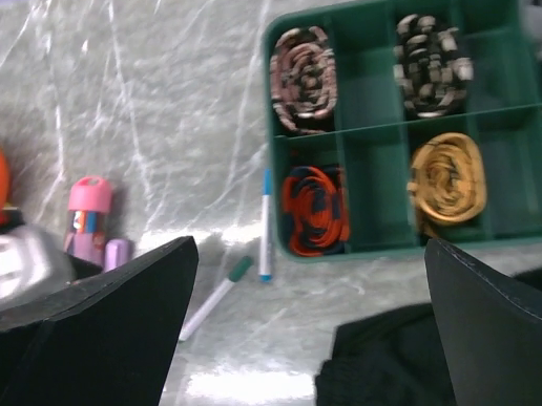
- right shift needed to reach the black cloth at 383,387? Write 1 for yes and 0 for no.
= 1
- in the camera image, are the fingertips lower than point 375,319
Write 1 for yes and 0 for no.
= 0
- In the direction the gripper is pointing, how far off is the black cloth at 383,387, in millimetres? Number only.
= 25
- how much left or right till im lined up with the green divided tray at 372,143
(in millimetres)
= 54 right
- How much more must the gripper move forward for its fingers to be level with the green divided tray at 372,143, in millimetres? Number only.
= 236
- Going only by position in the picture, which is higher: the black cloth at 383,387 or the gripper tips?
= the gripper tips
